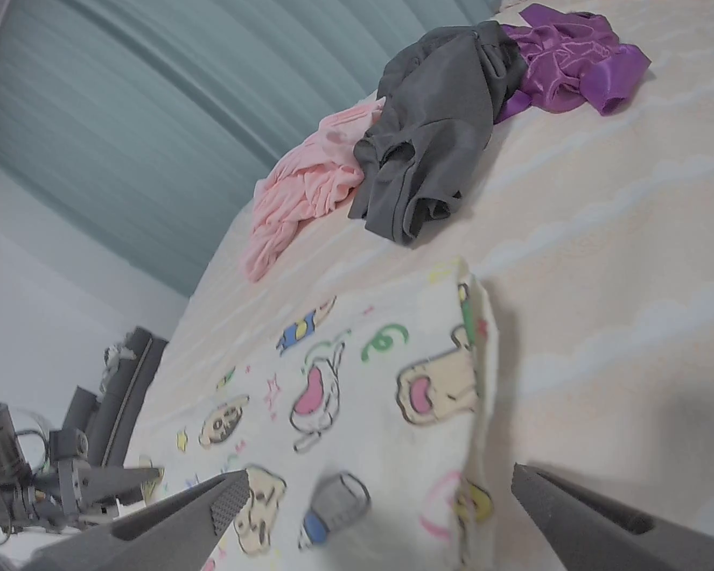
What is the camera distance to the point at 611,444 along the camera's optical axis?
0.065 meters

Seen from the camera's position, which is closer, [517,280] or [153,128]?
[517,280]

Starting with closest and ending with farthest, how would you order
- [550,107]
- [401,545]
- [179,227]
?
[401,545]
[550,107]
[179,227]

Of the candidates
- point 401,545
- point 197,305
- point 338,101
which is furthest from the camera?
point 338,101

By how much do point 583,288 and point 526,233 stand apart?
53 millimetres

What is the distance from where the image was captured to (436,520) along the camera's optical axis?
0.212ft

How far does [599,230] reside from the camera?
118mm

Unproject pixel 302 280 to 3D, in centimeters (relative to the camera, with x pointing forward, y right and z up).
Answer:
(32.4, -6.3, 0.7)

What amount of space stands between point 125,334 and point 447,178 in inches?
104.89

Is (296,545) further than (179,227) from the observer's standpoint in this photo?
No

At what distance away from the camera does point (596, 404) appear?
7.7 centimetres

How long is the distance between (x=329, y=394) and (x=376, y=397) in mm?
30

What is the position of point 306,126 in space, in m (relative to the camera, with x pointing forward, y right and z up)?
(1.440, -0.278, 0.867)

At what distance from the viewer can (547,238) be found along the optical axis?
0.453 ft

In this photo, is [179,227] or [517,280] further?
[179,227]

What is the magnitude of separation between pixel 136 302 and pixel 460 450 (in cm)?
268.1

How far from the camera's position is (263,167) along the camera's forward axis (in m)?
1.624

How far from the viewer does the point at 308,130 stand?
145.4 centimetres

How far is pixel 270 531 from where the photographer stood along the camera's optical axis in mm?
97

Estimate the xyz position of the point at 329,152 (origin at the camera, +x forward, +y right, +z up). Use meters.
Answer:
(0.315, -0.033, 0.155)

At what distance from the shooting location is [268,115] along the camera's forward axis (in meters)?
1.395

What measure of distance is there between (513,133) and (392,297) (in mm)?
211

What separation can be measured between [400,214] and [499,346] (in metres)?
0.116
